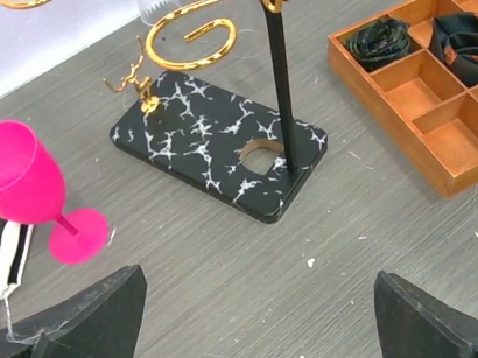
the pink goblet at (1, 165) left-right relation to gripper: Left.
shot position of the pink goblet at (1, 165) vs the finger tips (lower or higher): Higher.
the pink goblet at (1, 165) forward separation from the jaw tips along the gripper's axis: 257 millimeters.
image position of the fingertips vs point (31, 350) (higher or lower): Higher.
